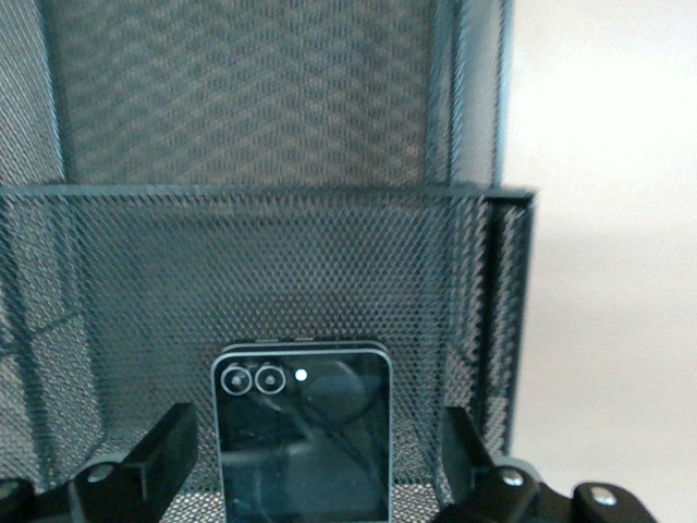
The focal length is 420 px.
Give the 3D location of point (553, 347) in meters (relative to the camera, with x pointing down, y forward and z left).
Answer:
(0.065, 0.327, -0.158)

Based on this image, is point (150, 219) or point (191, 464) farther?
point (150, 219)

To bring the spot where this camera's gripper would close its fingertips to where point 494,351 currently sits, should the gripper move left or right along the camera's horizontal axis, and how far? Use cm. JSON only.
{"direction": "right", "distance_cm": 7.1}

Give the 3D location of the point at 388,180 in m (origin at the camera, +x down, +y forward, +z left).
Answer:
(-0.057, 0.288, -0.025)

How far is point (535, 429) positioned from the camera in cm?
34.3

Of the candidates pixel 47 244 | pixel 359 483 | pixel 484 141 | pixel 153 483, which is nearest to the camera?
pixel 153 483

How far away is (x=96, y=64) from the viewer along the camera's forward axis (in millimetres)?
258

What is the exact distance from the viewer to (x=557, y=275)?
0.314 m

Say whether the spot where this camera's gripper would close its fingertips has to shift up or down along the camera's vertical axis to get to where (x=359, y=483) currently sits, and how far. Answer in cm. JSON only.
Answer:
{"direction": "down", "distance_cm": 3.3}

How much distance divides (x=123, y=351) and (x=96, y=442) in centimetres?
6.9

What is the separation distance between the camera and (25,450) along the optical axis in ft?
0.778

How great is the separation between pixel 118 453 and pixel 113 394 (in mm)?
41

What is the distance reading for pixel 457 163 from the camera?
22.4 cm

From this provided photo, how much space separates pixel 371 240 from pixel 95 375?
0.725 feet

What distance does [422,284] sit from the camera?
0.985 ft

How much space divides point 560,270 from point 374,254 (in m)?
0.142

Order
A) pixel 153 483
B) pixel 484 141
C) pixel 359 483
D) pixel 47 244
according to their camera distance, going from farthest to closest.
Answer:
1. pixel 47 244
2. pixel 484 141
3. pixel 359 483
4. pixel 153 483

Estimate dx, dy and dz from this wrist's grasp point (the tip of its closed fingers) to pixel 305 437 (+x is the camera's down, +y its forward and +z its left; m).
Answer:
(0.011, 0.007, 0.008)

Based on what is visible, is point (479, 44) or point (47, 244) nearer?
point (479, 44)

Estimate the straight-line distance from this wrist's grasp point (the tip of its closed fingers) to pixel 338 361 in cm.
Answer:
2.2

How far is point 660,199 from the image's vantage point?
306 millimetres

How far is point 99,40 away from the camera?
0.837 ft

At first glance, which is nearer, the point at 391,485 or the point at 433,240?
the point at 391,485

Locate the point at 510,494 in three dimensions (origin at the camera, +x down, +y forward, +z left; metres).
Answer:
(0.055, 0.099, -0.038)

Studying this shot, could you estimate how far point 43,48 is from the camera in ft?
0.814

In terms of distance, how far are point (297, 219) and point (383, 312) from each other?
9.0 centimetres

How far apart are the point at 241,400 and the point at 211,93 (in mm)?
197
